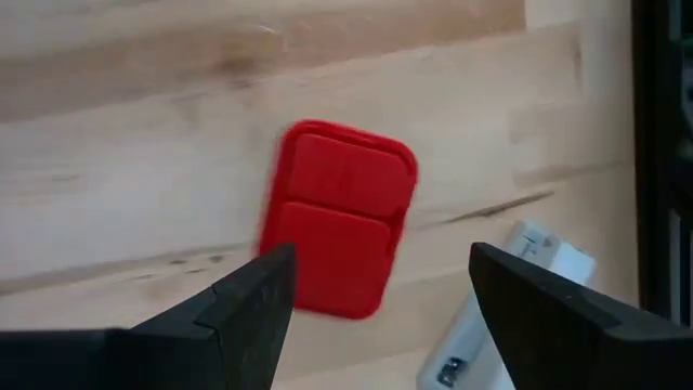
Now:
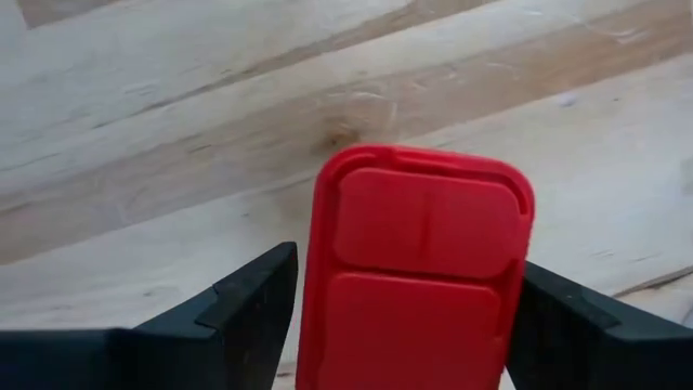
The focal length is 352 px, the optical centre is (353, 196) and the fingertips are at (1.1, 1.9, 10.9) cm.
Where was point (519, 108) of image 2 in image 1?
[387, 56]
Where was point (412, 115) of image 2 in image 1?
[299, 50]
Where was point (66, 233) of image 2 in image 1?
out of view
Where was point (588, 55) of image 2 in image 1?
[444, 21]
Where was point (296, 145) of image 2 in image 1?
[199, 63]
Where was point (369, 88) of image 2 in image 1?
[265, 22]
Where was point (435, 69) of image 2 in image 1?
[322, 16]
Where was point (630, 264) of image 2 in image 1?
[467, 192]
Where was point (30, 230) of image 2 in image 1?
out of view
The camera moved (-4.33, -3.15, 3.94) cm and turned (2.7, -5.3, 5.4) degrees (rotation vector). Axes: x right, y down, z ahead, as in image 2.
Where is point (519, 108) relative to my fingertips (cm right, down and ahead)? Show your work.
Match in image 1: (387, 56)
Lens distortion: small
Without the rotation = (387, 56) rotated by (-2.7, 5.3, -5.4) degrees = (407, 69)
Parallax in x = 407 − 519 = -112 px
Pixels from centre = 407 − 353 = 54 px
Depth = (focal length × move right − pixels from centre × move ahead) / parallax = (352 × (-4.33) − 54 × 3.94) / (-112) = (-1524.16 − 212.76) / (-112) = -1736.92 / (-112) = 15.5 cm
Right of the camera = (x − centre x) × depth / focal length = (519 − 353) × 15.5 / 352 = 7.3 cm
Down from the camera = (y − centre y) × depth / focal length = (108 − 196) × 15.5 / 352 = -3.9 cm
From the fingertips = (right, down, depth) − fingertips = (7.3, -3.9, 15.5) − (1.1, 1.9, 10.9) = (6.2, -5.8, 4.6) cm
Is that point where the fingertips would close? no
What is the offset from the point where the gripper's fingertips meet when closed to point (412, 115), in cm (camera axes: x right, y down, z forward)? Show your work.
Match in image 1: (299, 50)
Lens distortion: small
Without the rotation = (299, 50) rotated by (-2.7, 5.3, -5.4) degrees = (320, 75)
Parallax in x = 320 − 412 = -92 px
Pixels from centre = 320 − 353 = -33 px
Depth = (focal length × move right − pixels from centre × move ahead) / parallax = (352 × (-4.33) − (-33) × 3.94) / (-92) = (-1524.16 − (-130.02)) / (-92) = -1394.14 / (-92) = 15.2 cm
Right of the camera = (x − centre x) × depth / focal length = (412 − 353) × 15.2 / 352 = 2.5 cm
Down from the camera = (y − centre y) × depth / focal length = (115 − 196) × 15.2 / 352 = -3.5 cm
From the fingertips = (right, down, depth) − fingertips = (2.5, -3.5, 15.2) − (1.1, 1.9, 10.9) = (1.4, -5.4, 4.3) cm
Is that point where the fingertips would close? no
